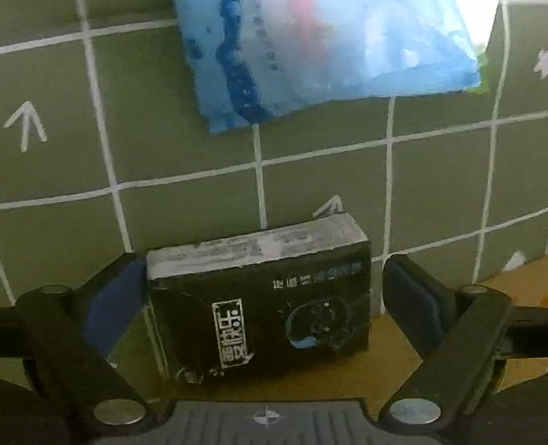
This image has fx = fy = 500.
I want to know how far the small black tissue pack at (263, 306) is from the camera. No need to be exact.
15 cm, roughly.
